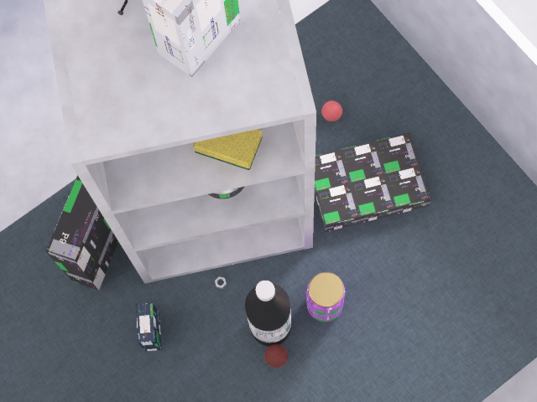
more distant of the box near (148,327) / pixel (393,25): pixel (393,25)
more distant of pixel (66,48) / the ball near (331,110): ball near (331,110)
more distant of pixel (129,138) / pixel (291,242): pixel (291,242)
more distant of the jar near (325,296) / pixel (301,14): pixel (301,14)
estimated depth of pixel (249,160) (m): 1.58
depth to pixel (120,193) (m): 1.59
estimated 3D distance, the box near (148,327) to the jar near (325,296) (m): 0.32
